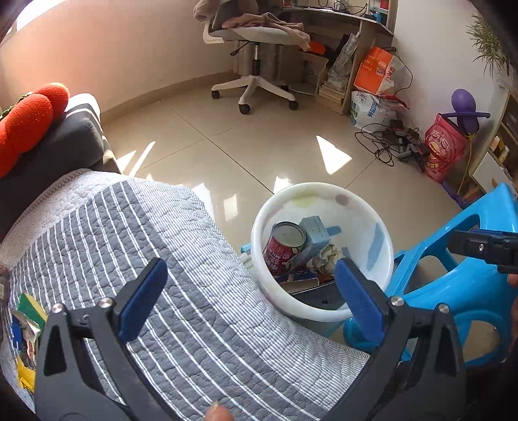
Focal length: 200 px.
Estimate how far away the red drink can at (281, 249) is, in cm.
27.1
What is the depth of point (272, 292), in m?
0.18
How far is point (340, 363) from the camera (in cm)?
17.5
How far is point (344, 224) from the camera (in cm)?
29.7
